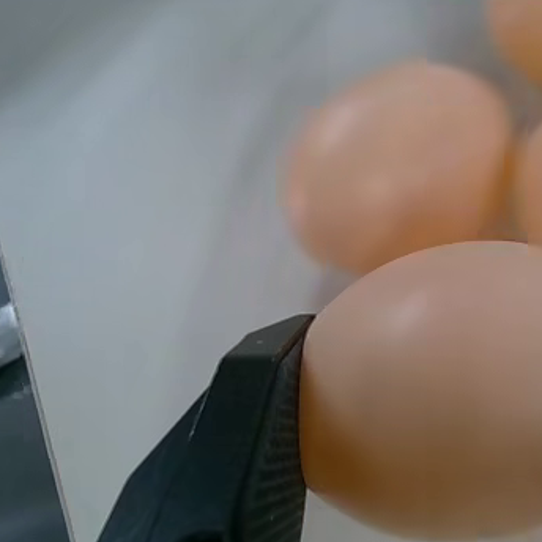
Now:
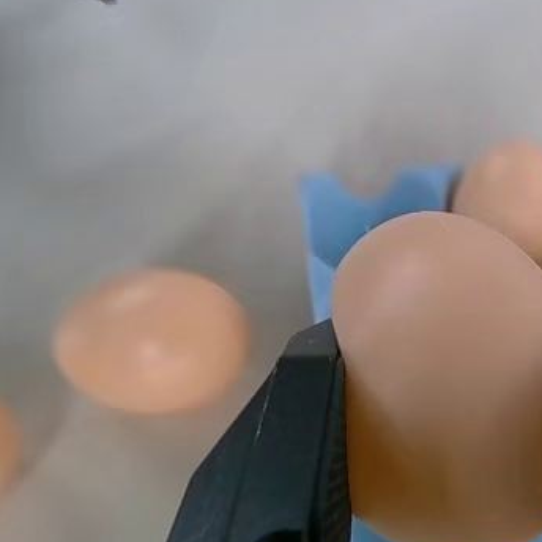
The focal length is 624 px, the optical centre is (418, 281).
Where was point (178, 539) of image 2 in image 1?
on the gripper
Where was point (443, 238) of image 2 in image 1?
moved
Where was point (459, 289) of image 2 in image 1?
moved
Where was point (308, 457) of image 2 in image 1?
on the gripper
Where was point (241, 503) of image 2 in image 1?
on the gripper
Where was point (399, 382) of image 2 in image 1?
moved
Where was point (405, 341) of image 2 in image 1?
moved
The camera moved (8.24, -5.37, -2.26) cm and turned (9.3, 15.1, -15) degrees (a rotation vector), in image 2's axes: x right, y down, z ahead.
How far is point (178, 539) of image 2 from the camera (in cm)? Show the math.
In image 1: it moves with the camera, so can't triangulate
Depth by eye ≈ 5.9 cm
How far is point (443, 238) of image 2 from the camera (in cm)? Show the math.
In image 1: it moved, so can't triangulate
Depth by eye ≈ 8.8 cm
